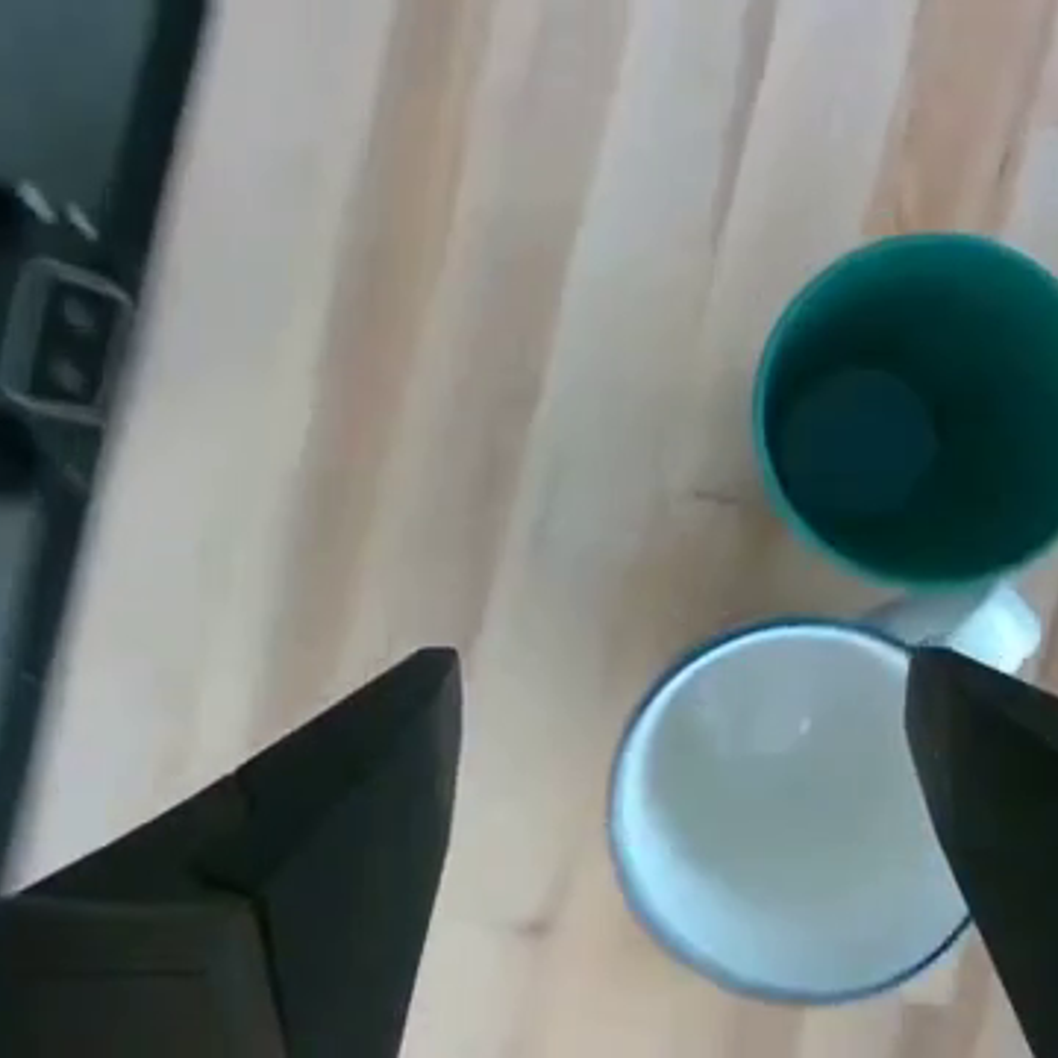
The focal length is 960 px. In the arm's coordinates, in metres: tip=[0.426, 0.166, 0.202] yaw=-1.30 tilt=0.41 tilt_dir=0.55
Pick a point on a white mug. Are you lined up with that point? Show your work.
White mug: pixel (783, 868)
Going straight down, the gripper lands at: (724, 600)
Offset right in the picture ≈ 0.014 m
Offset up in the picture ≈ -0.055 m
Picture right, in the arm's axes = (cos(yaw), sin(yaw)) = (cos(-1.30), sin(-1.30)) = (0.267, -0.964)
Picture up, in the arm's axes = (-sin(yaw), cos(yaw)) = (0.964, 0.267)
Move = offset right × picture right + offset up × picture up = 0.014 × (0.267, -0.964) + (-0.055) × (0.964, 0.267) = (-0.049, -0.028) m
Goal = tip + move = (0.426, 0.166) + (-0.049, -0.028) = (0.377, 0.138) m
Length of the move = √((-0.049)² + (-0.028)²) = 0.056 m
Lined up (within 0.02 m)? 0.056 ≥ 0.02, so no
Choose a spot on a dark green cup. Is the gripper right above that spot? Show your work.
Dark green cup: pixel (933, 392)
Going straight down, the gripper lands at: (724, 600)
Offset right in the picture ≈ 0.065 m
Offset up in the picture ≈ 0.066 m
Picture right, in the arm's axes = (cos(yaw), sin(yaw)) = (cos(-1.30), sin(-1.30)) = (0.267, -0.964)
Picture up, in the arm's axes = (-sin(yaw), cos(yaw)) = (0.964, 0.267)
Move = offset right × picture right + offset up × picture up = 0.065 × (0.267, -0.964) + 0.066 × (0.964, 0.267) = (0.081, -0.045) m
Goal = tip + move = (0.426, 0.166) + (0.081, -0.045) = (0.507, 0.121) m
Length of the move = √(0.081² + (-0.045)²) = 0.093 m
Lined up (within 0.02 m)? 0.093 ≥ 0.02, so no
